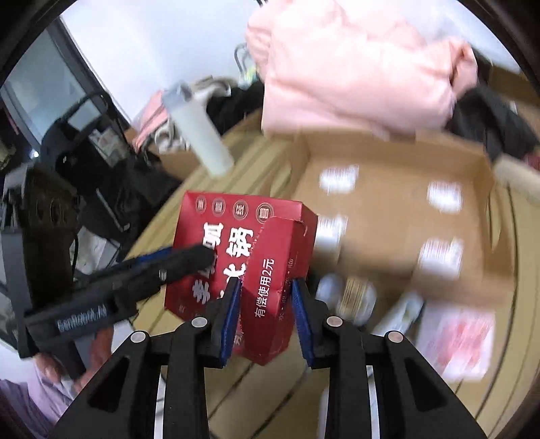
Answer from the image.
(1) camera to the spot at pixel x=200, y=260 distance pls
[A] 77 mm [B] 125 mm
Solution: B
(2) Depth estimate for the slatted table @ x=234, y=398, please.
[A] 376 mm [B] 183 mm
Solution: B
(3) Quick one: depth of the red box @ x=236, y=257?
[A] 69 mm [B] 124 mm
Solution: B
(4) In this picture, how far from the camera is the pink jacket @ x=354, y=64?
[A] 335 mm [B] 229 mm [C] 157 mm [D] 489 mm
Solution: B
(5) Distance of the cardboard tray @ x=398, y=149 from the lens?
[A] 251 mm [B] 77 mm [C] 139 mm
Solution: A
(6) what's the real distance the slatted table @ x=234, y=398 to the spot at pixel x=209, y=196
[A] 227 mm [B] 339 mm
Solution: A
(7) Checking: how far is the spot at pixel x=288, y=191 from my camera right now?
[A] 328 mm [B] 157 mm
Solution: A
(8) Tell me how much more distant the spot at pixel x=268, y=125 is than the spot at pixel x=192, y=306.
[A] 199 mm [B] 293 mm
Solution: B
